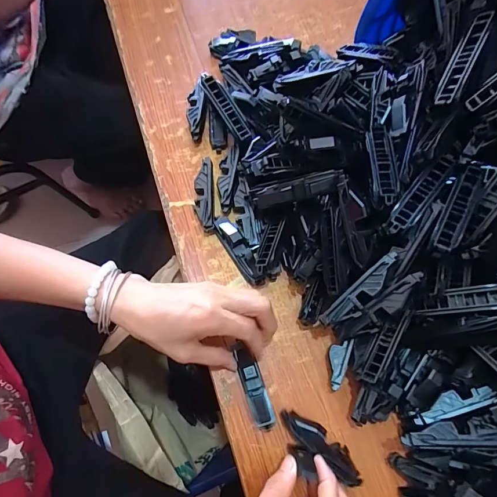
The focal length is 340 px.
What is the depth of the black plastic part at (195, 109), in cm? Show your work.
Endpoints: (201, 75), (197, 143)
Real span ≈ 7.6 cm
Span in pixels = sqrt((201 - 197)^2 + (143 - 75)^2) = 68 px
Depth = focal length * real span / span in pixels = 340 * 7.6 / 68 = 38.0 cm
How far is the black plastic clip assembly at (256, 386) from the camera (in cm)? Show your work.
Endpoints: (238, 342), (268, 430)
Real span ≈ 8.3 cm
Span in pixels = sqrt((268 - 238)^2 + (430 - 342)^2) = 93 px
Depth = focal length * real span / span in pixels = 340 * 8.3 / 93 = 30.3 cm
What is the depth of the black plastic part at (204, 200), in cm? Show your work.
Endpoints: (205, 157), (206, 233)
Real span ≈ 7.8 cm
Span in pixels = sqrt((206 - 205)^2 + (233 - 157)^2) = 76 px
Depth = focal length * real span / span in pixels = 340 * 7.8 / 76 = 34.9 cm
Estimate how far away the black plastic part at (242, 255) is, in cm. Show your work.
Endpoints: (218, 217), (261, 284)
Real span ≈ 7.9 cm
Span in pixels = sqrt((261 - 218)^2 + (284 - 217)^2) = 80 px
Depth = focal length * real span / span in pixels = 340 * 7.9 / 80 = 33.6 cm
